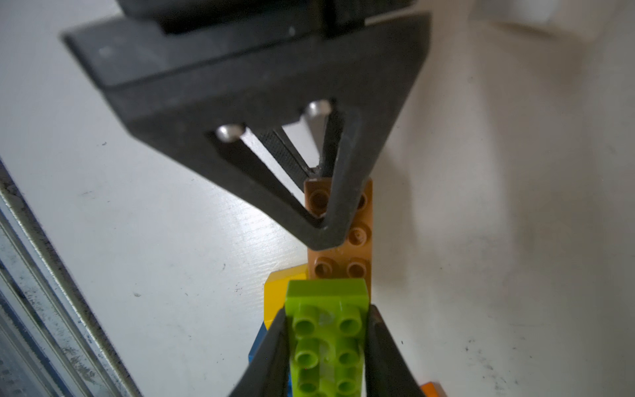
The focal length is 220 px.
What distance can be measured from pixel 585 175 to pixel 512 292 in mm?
86

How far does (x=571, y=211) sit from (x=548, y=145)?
4.7 cm

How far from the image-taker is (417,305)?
0.560ft

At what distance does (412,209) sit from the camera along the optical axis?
0.154 metres

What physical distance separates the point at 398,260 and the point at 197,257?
152 mm

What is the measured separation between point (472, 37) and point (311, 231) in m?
0.141

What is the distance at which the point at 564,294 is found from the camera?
162 millimetres

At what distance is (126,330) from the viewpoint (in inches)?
7.58

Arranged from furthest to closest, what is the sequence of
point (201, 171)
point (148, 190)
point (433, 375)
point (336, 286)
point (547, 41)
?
1. point (433, 375)
2. point (148, 190)
3. point (547, 41)
4. point (336, 286)
5. point (201, 171)

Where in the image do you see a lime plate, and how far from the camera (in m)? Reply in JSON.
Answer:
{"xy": [326, 295], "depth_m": 0.081}

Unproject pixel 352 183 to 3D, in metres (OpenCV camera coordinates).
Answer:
(0.010, -0.004, 0.071)

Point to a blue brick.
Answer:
(256,346)

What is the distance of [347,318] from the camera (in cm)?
7.9

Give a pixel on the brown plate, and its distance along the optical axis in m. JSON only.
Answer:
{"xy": [343, 264], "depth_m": 0.099}

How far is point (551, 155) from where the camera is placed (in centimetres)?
14.1

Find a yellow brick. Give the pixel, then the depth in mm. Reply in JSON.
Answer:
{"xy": [276, 295], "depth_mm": 150}

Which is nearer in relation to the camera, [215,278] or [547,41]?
[547,41]

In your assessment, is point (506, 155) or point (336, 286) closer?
point (336, 286)

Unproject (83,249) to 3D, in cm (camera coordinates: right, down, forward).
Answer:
(-18.9, 4.0, 17.6)

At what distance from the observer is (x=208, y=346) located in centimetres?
19.2

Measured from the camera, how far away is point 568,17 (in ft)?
0.406
